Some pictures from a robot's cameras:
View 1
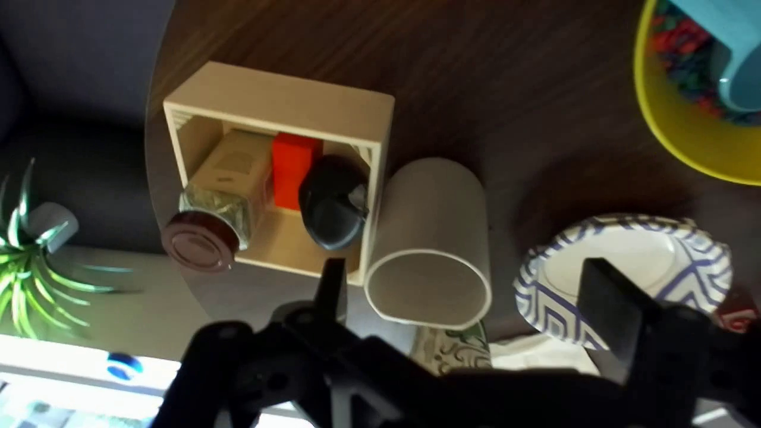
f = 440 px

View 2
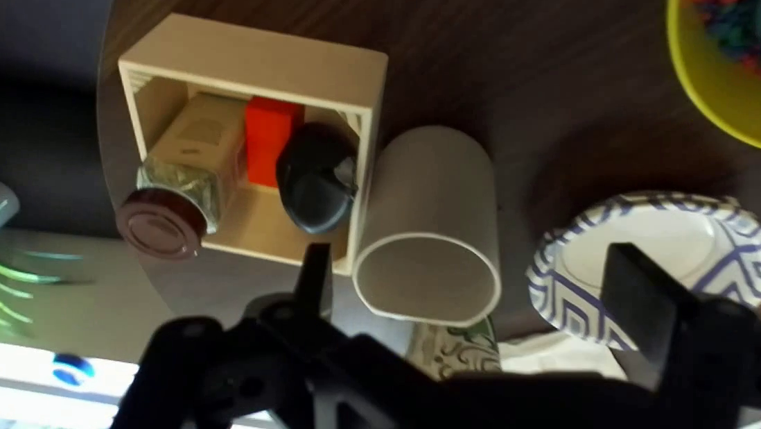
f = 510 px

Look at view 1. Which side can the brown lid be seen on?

Left.

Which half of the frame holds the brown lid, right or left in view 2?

Left.

